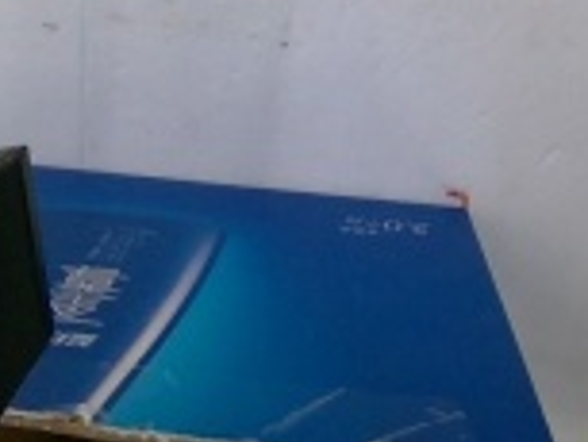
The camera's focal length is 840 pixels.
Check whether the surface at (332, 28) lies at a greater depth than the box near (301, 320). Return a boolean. True
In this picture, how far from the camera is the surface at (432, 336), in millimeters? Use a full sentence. The camera is separated from the surface at (432, 336) by 230 mm.
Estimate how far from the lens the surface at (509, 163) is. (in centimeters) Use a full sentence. From the viewpoint of this photo, the surface at (509, 163) is 32.4 cm away.
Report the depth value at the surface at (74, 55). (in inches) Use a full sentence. In this image, the depth of the surface at (74, 55) is roughly 12.5 in.
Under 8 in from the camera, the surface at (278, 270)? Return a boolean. False
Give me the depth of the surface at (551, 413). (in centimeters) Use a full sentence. Looking through the camera, the surface at (551, 413) is about 36.5 cm away.
